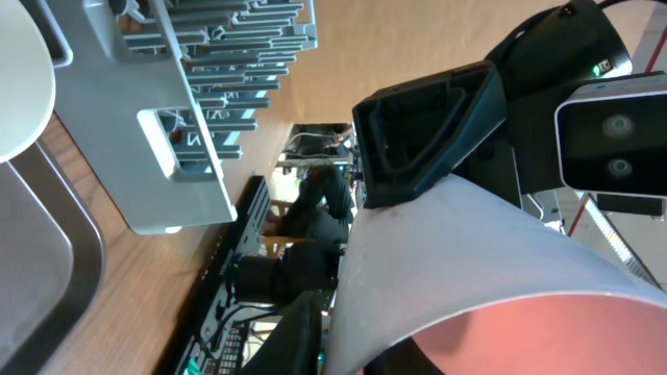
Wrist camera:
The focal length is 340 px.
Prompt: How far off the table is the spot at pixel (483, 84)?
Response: 26.4 centimetres

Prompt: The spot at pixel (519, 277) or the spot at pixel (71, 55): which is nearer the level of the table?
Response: The spot at pixel (71, 55)

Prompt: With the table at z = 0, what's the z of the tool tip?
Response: 21.0 centimetres

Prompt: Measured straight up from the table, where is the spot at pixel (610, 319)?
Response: 28.7 centimetres

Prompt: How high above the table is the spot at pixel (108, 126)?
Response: 3.3 centimetres

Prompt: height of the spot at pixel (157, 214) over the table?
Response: 3.3 centimetres

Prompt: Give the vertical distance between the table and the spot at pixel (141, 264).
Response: 0.0 centimetres

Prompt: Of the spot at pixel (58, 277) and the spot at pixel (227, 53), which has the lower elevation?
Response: The spot at pixel (58, 277)

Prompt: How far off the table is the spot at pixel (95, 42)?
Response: 5.3 centimetres

